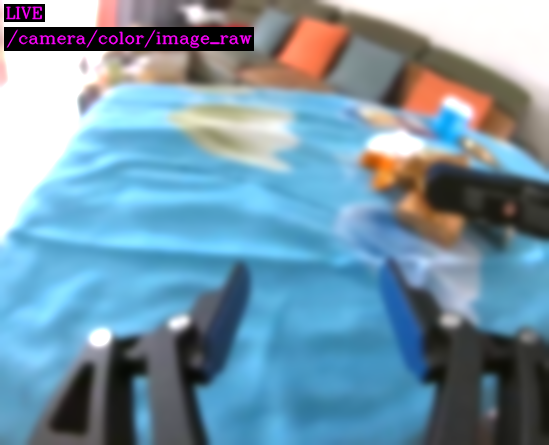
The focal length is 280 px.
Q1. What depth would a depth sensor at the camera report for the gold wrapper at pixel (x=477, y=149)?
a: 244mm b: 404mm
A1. b: 404mm

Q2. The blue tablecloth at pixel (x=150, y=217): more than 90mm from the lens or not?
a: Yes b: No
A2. a: Yes

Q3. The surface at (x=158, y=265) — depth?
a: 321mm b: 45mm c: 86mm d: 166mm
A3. d: 166mm

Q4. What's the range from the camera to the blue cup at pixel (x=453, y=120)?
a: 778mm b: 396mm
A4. b: 396mm

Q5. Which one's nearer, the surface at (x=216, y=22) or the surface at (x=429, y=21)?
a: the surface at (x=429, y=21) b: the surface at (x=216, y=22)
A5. a: the surface at (x=429, y=21)

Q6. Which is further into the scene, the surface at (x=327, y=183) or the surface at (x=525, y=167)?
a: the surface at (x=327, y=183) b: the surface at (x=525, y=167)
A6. b: the surface at (x=525, y=167)

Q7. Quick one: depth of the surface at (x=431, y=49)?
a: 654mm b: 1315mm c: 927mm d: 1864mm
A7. b: 1315mm

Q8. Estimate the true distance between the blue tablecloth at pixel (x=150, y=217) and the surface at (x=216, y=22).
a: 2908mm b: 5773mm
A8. a: 2908mm

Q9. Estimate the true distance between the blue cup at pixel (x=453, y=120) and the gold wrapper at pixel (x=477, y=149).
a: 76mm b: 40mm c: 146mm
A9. a: 76mm

